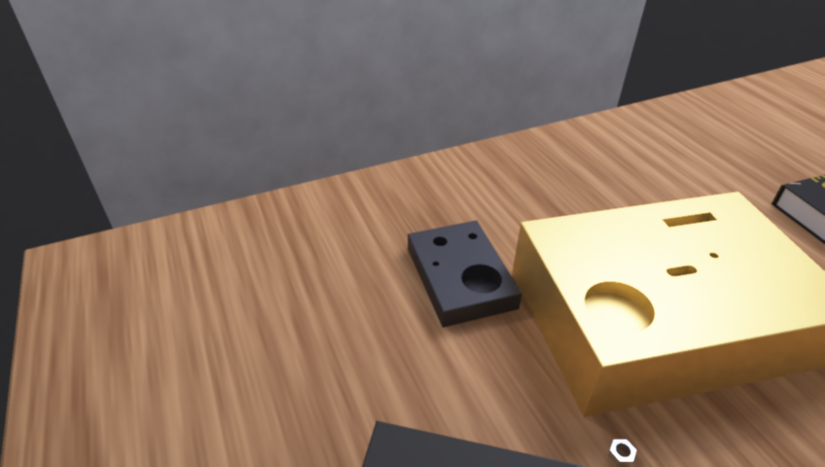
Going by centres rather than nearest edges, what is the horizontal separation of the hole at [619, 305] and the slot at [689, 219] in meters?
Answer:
0.084
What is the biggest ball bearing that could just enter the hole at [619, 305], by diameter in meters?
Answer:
0.032
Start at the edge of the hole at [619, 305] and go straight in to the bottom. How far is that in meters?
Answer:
0.009
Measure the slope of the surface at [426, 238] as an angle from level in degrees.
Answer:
0
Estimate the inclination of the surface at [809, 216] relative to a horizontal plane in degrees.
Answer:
90
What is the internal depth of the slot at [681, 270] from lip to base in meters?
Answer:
0.005
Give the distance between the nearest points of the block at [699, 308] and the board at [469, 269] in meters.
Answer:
0.006
